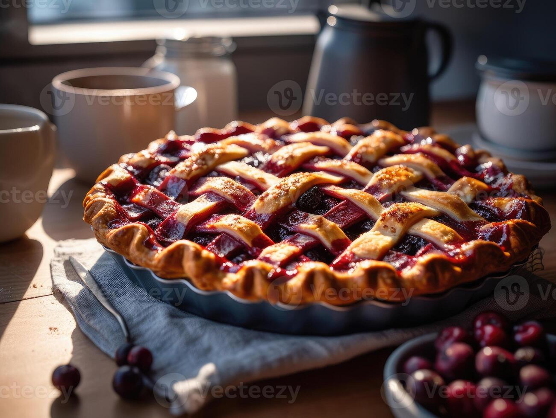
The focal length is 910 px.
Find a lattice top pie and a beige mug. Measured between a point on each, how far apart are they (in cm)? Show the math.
Lattice top pie: pixel (317, 210), depth ≈ 55.6 cm
Beige mug: pixel (110, 114), depth ≈ 68.8 cm
Gap across the image ≈ 16.7 cm
Depth gap = 68.8 - 55.6 = 13.2 cm
Total distance = √(gap across the image² + depth gap²) = √(16.7² + 13.2²) = 21.3 cm
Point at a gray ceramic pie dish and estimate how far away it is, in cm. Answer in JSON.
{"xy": [315, 310], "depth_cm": 47.4}
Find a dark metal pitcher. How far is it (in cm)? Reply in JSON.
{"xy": [373, 68], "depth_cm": 75.3}
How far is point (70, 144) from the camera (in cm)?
70.9
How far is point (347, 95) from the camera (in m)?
0.77
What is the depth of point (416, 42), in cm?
75.7
